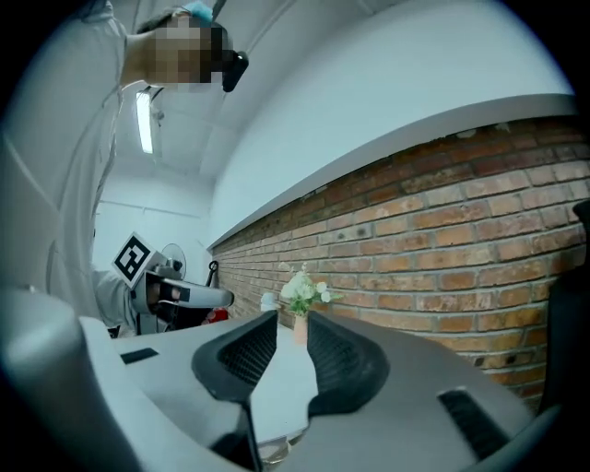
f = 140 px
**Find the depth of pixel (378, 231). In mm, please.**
Close to 418 millimeters.

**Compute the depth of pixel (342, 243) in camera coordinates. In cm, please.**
Roughly 51.8 centimeters from the viewpoint.

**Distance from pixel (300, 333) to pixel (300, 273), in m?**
Estimated: 0.259 meters.

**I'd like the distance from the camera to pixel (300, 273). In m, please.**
I'd estimate 0.507 meters.

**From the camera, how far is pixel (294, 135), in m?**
Depth: 0.618 meters.

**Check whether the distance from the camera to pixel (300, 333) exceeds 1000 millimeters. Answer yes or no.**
No.

